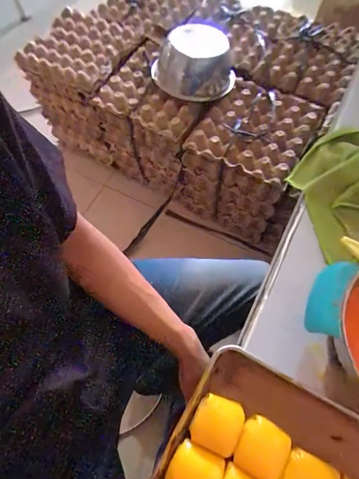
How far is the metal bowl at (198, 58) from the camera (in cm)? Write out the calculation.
Edges: (150, 72), (234, 72)
True size ≈ 23.4 cm
Size in pixels = 234 − 150 = 84 px
Focal length ≈ 310 px
Depth = focal length × true size ÷ size in pixels = 310 × 23.4 ÷ 84 = 86.4 cm
